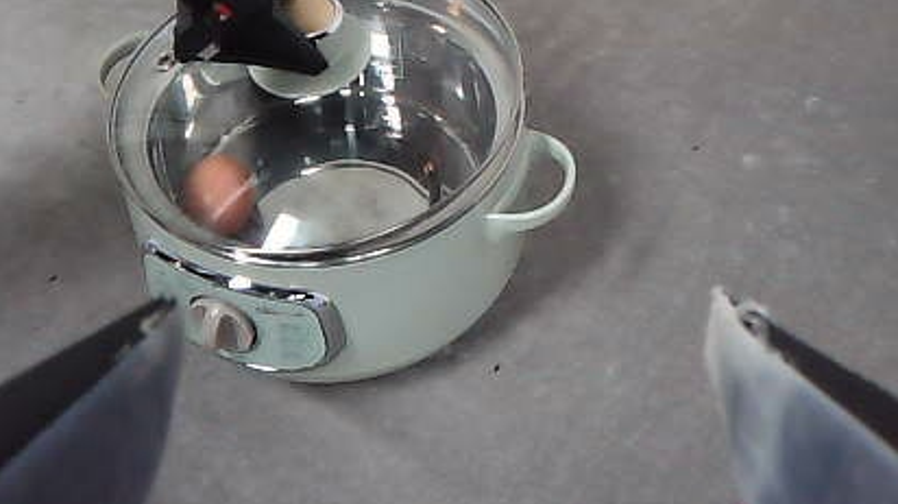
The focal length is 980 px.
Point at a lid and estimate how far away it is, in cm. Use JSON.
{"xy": [256, 166], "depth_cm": 63.9}
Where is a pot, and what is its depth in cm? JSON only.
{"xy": [391, 162], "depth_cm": 67.5}
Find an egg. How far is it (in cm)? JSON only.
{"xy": [221, 190], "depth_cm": 58.8}
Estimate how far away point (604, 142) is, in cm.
72.8
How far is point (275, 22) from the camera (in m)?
0.51
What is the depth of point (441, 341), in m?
0.57
